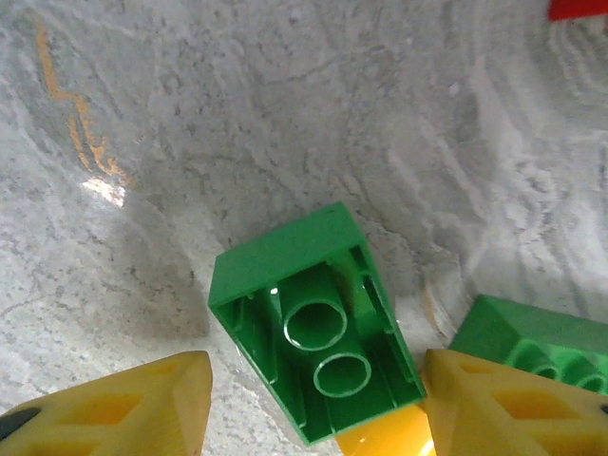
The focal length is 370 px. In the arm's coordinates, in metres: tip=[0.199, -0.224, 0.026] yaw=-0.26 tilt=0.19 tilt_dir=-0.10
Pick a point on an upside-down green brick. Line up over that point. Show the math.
Upside-down green brick: at (313, 323)
Spot straight below the gripper: (313, 368)
Error right in the picture: about -0.001 m
Error up in the picture: about 0.017 m
Picture right, in the arm's axes = (cos(yaw), sin(yaw)) = (cos(-0.26), sin(-0.26)) = (0.966, -0.257)
Picture up, in the arm's axes = (-sin(yaw), cos(yaw)) = (0.257, 0.966)
Move = error right * picture right + error up * picture up = -0.001 * (0.966, -0.257) + 0.017 * (0.257, 0.966) = (0.003, 0.017) m
Goal = tip + move = (0.199, -0.224) + (0.003, 0.017) = (0.202, -0.207) m
Distance to move = sqrt(0.003^2 + 0.017^2) = 0.017 m
Lined up already (within 0.02 m)? 0.017 < 0.02, so yes
